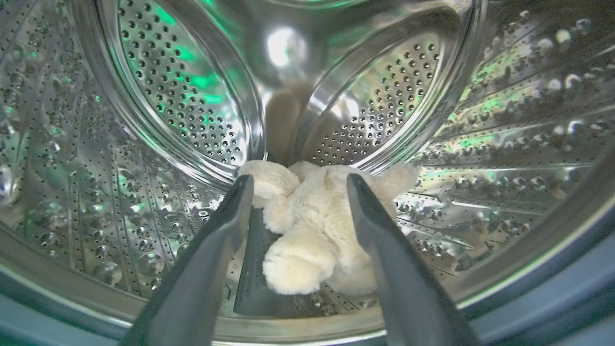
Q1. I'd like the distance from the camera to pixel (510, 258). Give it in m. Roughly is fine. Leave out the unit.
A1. 0.14

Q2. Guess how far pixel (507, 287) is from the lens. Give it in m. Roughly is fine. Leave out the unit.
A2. 0.13

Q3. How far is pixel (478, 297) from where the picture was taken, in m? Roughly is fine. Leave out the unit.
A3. 0.14

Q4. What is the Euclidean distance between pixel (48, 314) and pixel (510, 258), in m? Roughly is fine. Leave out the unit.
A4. 0.26

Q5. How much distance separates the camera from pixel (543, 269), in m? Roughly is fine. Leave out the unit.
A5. 0.12

